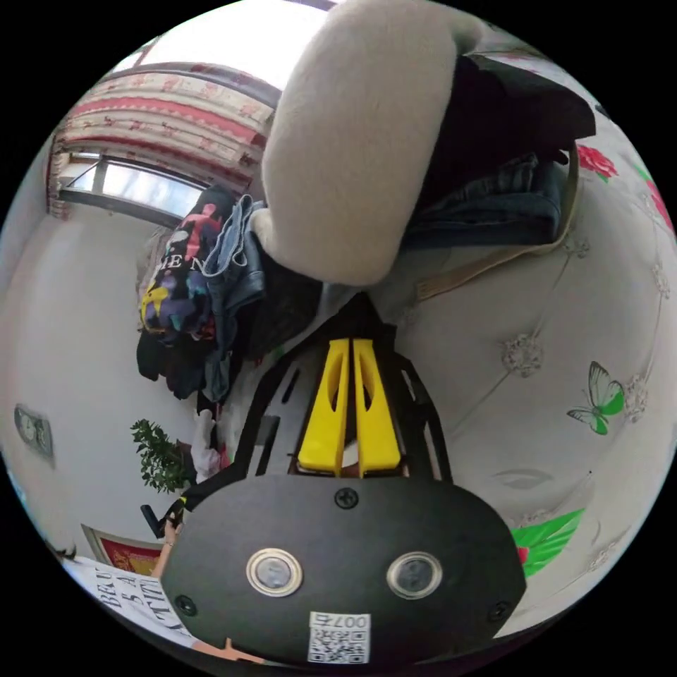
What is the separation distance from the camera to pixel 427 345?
0.160m

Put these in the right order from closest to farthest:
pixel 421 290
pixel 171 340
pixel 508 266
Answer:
1. pixel 508 266
2. pixel 421 290
3. pixel 171 340

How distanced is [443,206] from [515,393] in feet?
0.528

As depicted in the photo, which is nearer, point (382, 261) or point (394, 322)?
point (382, 261)

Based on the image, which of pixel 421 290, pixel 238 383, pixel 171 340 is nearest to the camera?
pixel 421 290

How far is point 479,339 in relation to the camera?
0.127 meters

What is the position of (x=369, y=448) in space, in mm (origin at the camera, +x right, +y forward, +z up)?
(10, 62, -36)

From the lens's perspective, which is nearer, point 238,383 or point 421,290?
point 421,290

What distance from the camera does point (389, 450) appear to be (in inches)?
2.40

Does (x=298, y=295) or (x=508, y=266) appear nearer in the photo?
(x=508, y=266)

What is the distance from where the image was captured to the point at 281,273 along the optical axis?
10.63 inches

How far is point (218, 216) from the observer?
26.5 cm

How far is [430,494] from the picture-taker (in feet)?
0.140

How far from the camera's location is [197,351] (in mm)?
345

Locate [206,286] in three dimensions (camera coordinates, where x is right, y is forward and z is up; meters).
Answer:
(-0.191, 0.238, 0.082)

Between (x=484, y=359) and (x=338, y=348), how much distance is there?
0.106 m

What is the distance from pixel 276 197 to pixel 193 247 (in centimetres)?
20.8

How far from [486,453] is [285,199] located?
22.4cm

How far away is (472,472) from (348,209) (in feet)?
0.655

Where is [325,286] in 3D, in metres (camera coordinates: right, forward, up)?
(-0.024, 0.308, 0.092)

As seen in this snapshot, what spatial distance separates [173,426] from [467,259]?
4.541 feet

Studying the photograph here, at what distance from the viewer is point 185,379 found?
0.502m

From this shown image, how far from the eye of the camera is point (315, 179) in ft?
0.317
